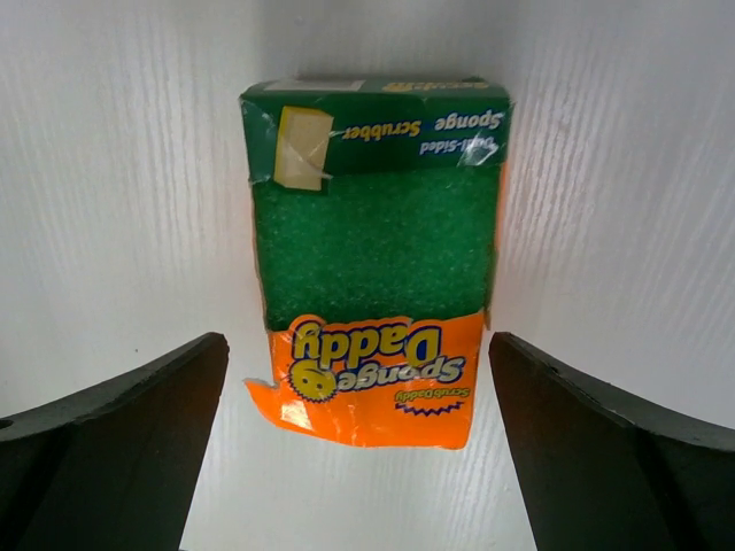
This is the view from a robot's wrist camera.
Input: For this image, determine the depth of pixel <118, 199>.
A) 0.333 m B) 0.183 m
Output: B
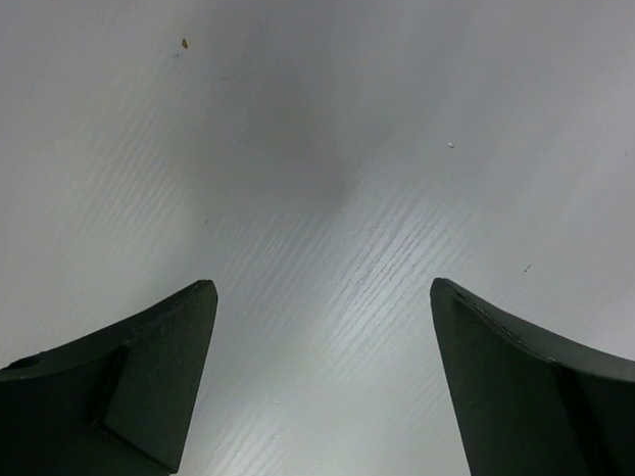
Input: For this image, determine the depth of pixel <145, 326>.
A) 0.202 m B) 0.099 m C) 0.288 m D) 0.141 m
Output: B
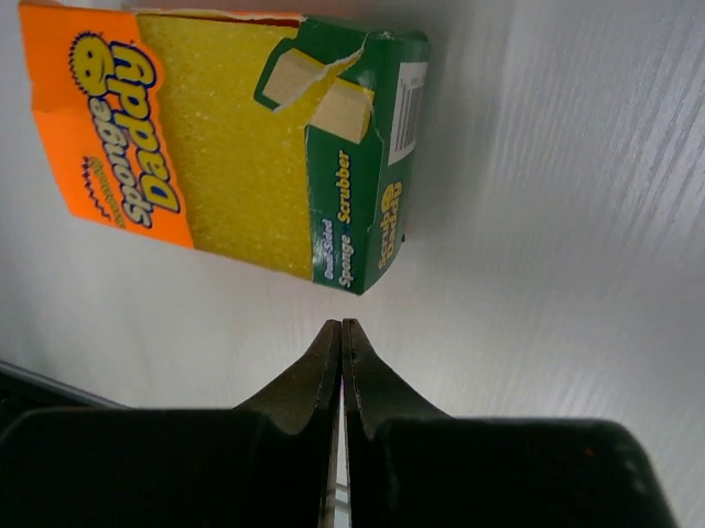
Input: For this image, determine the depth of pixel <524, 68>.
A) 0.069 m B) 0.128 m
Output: B
